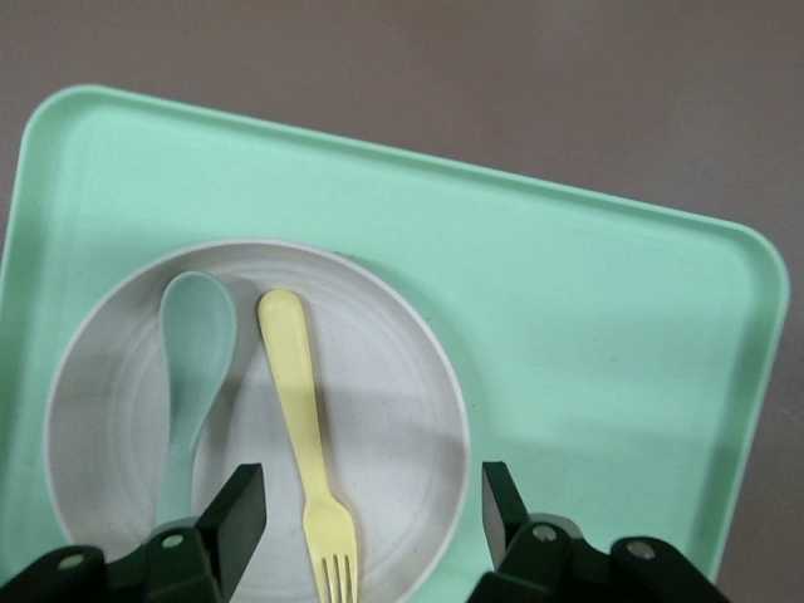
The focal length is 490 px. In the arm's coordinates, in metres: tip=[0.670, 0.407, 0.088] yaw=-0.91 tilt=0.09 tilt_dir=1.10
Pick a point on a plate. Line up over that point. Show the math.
Plate: pixel (390, 413)
Going straight down, the gripper lands at: (388, 414)
Error right in the picture ≈ 0.001 m
Error up in the picture ≈ 0.001 m
Picture right, in the arm's axes = (cos(yaw), sin(yaw)) = (cos(-0.91), sin(-0.91)) = (0.614, -0.790)
Picture up, in the arm's axes = (-sin(yaw), cos(yaw)) = (0.790, 0.614)
Move = error right * picture right + error up * picture up = 0.001 * (0.614, -0.790) + 0.001 * (0.790, 0.614) = (0.001, 0.000) m
Target = tip + move = (0.670, 0.407) + (0.001, 0.000) = (0.671, 0.407) m
Distance to move = sqrt(0.001^2 + 0.000^2) = 0.001 m
Lined up before the move (within 0.02 m)? 0.001 < 0.02, so yes
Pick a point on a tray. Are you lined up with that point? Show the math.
Tray: pixel (567, 328)
Going straight down, the gripper lands at: (388, 414)
Error right in the picture ≈ 0.091 m
Error up in the picture ≈ 0.043 m
Picture right, in the arm's axes = (cos(yaw), sin(yaw)) = (cos(-0.91), sin(-0.91)) = (0.614, -0.790)
Picture up, in the arm's axes = (-sin(yaw), cos(yaw)) = (0.790, 0.614)
Move = error right * picture right + error up * picture up = 0.091 * (0.614, -0.790) + 0.043 * (0.790, 0.614) = (0.090, -0.045) m
Target = tip + move = (0.670, 0.407) + (0.090, -0.045) = (0.760, 0.362) m
Distance to move = sqrt(0.090^2 + (-0.045)^2) = 0.101 m
Lined up (within 0.02 m)? 0.101 >= 0.02, so no
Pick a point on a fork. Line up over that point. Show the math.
Fork: pixel (312, 440)
Going straight down, the gripper lands at: (388, 414)
Error right in the picture ≈ -0.038 m
Error up in the picture ≈ -0.010 m
Picture right, in the arm's axes = (cos(yaw), sin(yaw)) = (cos(-0.91), sin(-0.91)) = (0.614, -0.790)
Picture up, in the arm's axes = (-sin(yaw), cos(yaw)) = (0.790, 0.614)
Move = error right * picture right + error up * picture up = -0.038 * (0.614, -0.790) + (-0.010) * (0.790, 0.614) = (-0.031, 0.024) m
Target = tip + move = (0.670, 0.407) + (-0.031, 0.024) = (0.639, 0.431) m
Distance to move = sqrt((-0.031)^2 + 0.024^2) = 0.039 m
Lined up before the move (within 0.02 m)? 0.039 >= 0.02, so no
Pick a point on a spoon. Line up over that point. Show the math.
Spoon: pixel (191, 366)
Going straight down, the gripper lands at: (388, 414)
Error right in the picture ≈ -0.093 m
Error up in the picture ≈ 0.029 m
Picture right, in the arm's axes = (cos(yaw), sin(yaw)) = (cos(-0.91), sin(-0.91)) = (0.614, -0.790)
Picture up, in the arm's axes = (-sin(yaw), cos(yaw)) = (0.790, 0.614)
Move = error right * picture right + error up * picture up = -0.093 * (0.614, -0.790) + 0.029 * (0.790, 0.614) = (-0.034, 0.091) m
Target = tip + move = (0.670, 0.407) + (-0.034, 0.091) = (0.636, 0.498) m
Distance to move = sqrt((-0.034)^2 + 0.091^2) = 0.097 m
Lined up before the move (within 0.02 m)? 0.097 >= 0.02, so no
